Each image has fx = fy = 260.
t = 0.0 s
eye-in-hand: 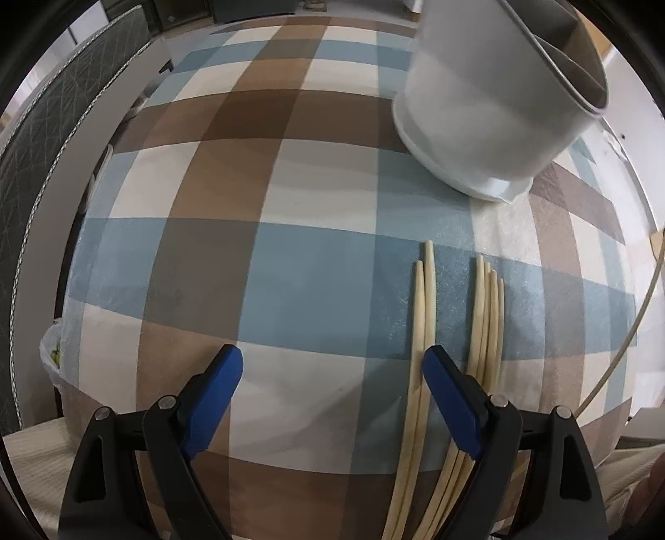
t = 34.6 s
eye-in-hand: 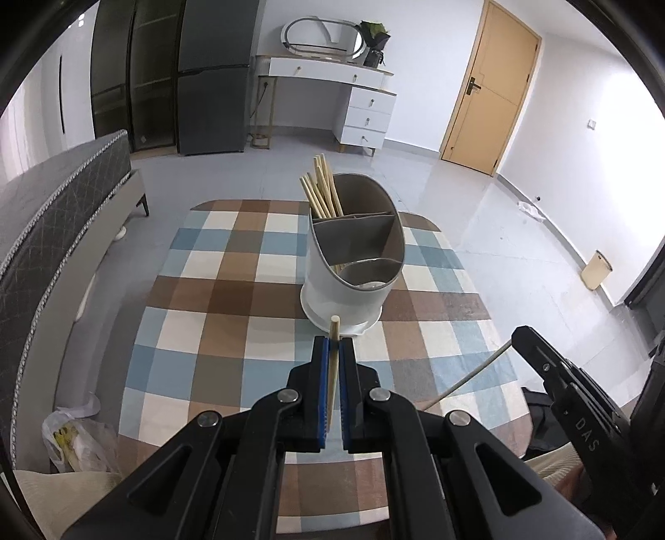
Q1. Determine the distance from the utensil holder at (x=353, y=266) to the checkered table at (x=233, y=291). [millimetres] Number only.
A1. 194

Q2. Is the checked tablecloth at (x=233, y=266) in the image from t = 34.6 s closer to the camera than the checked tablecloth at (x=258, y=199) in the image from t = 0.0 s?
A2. No

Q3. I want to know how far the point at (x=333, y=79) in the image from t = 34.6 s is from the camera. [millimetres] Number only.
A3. 1307

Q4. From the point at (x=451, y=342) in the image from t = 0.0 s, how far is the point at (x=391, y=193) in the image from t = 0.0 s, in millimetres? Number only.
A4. 91

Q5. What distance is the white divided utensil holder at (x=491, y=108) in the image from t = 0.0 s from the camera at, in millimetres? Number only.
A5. 77

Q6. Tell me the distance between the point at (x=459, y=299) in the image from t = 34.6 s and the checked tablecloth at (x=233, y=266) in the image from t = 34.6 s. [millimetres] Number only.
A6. 405

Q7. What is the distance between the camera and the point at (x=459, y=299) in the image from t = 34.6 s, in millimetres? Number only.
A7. 435

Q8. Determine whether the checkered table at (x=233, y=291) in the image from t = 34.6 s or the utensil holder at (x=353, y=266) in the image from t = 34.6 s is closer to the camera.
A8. utensil holder

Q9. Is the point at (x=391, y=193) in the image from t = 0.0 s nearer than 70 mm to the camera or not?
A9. No

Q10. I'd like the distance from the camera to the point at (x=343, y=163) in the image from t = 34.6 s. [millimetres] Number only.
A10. 1678

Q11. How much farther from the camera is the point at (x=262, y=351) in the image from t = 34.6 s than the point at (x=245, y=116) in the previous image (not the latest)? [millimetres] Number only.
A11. 156

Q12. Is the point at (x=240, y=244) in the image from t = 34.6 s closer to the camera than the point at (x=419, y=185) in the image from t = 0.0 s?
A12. No

